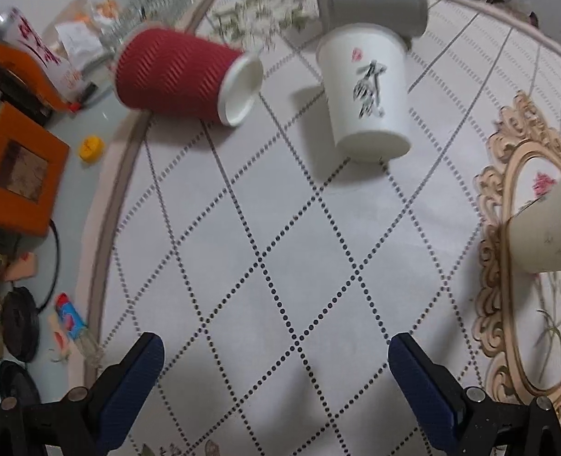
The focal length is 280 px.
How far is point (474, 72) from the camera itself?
22.5cm

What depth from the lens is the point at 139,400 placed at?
7.7 cm

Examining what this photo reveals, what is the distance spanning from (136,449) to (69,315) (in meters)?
0.138

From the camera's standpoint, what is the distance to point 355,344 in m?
0.175

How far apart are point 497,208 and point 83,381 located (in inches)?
15.87

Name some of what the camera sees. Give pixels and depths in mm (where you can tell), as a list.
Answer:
- grey cup (369, 0)
- orange box (16, 172)
- red ribbed cup (181, 75): 180 mm

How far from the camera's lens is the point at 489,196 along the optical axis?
18.9 cm

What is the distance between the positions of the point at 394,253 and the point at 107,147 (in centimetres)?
29.7

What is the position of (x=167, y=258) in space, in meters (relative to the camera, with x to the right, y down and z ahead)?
(-0.089, 0.022, 0.208)

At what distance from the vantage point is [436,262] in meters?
0.182

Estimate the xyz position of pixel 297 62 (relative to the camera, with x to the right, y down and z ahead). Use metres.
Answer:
(0.018, -0.166, 0.247)

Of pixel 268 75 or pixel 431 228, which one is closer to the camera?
pixel 431 228

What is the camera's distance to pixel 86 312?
0.675 ft

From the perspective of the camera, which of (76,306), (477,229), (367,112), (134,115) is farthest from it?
(134,115)

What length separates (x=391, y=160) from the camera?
207 millimetres

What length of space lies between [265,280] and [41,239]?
0.894 feet

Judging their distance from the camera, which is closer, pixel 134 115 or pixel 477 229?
pixel 477 229

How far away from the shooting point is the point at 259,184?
0.703ft
